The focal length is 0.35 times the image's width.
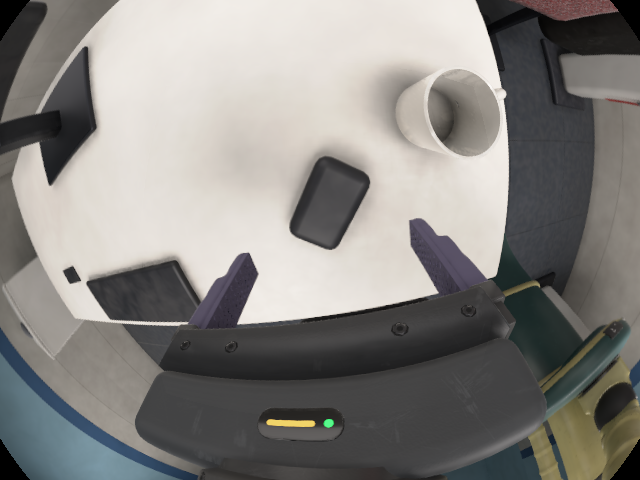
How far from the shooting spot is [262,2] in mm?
164

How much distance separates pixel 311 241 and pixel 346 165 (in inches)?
3.98

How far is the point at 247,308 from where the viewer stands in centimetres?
37.8

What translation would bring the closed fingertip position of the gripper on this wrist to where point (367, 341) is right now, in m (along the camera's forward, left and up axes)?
(-0.098, -0.006, -0.020)

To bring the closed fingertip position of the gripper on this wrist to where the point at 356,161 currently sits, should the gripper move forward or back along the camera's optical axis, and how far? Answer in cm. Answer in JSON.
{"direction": "forward", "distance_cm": 10.8}

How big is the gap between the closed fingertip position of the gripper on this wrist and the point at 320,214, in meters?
0.115

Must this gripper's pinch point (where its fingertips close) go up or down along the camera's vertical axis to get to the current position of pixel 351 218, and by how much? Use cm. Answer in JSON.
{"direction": "up", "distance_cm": 3.2}

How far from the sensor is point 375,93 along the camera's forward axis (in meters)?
0.221

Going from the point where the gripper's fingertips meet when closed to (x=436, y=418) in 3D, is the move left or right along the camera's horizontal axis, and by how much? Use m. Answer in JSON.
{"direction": "right", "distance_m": 0.016}

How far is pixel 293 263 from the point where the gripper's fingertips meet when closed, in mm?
185

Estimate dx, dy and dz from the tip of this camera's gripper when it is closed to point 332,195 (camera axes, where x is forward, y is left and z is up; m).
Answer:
(0.098, -0.008, 0.056)

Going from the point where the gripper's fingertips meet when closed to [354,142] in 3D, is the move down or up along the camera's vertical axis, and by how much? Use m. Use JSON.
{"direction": "up", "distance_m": 0.122}

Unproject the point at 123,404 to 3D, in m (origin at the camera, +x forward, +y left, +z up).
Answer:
(1.307, 2.119, -1.774)

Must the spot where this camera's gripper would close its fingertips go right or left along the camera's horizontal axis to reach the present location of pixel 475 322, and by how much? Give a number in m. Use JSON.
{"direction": "right", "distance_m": 0.035}

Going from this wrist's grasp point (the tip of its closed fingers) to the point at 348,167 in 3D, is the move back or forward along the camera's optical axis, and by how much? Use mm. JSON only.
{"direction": "forward", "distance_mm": 89}

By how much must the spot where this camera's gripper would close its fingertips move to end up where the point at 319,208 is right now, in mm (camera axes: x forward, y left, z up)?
(106, 7, 42)

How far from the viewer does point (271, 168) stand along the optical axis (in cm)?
26.8

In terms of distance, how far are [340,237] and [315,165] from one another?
9.2 cm

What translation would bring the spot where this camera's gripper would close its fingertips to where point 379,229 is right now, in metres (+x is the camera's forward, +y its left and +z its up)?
(0.147, -0.074, 0.020)

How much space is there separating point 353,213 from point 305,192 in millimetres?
61
